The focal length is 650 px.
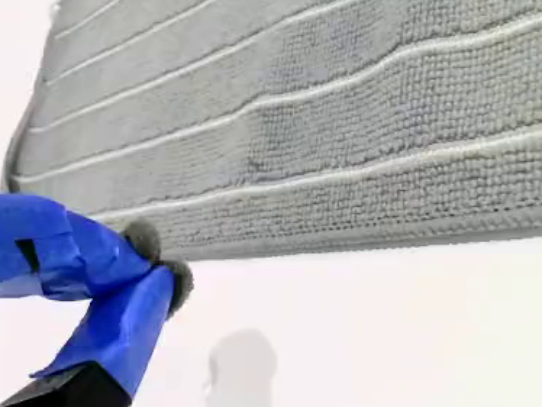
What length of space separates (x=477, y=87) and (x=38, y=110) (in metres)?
0.20

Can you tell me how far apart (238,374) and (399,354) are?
4.2cm

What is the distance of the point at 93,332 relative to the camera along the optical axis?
10.9cm

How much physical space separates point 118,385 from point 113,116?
0.480ft

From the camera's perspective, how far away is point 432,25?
0.481ft

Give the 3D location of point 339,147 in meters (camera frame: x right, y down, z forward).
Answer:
(0.016, -0.013, 0.154)

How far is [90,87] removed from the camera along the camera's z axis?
0.815 feet

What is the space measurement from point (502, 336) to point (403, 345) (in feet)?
0.06

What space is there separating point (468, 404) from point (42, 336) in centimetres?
14.7

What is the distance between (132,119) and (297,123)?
3.02 inches

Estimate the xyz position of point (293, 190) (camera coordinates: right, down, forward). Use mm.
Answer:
(5, -3, 159)

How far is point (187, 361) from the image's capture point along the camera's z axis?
16.6 cm

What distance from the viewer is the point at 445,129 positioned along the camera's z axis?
5.40 inches

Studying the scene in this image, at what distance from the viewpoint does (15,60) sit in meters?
0.32

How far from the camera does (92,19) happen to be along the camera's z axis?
0.882 ft

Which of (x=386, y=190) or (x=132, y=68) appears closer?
(x=386, y=190)

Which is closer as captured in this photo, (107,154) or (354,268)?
(354,268)

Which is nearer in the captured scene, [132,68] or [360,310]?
[360,310]

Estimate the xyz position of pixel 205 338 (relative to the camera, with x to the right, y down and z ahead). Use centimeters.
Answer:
(-1.7, 3.4, 16.5)

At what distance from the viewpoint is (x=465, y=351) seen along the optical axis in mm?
122

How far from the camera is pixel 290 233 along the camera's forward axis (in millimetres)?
156
